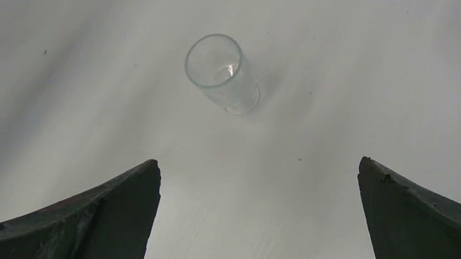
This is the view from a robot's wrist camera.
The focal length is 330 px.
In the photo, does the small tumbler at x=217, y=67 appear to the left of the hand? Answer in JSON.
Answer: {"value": true}
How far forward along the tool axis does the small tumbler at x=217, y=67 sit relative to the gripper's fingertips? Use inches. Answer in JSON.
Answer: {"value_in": 9.5}
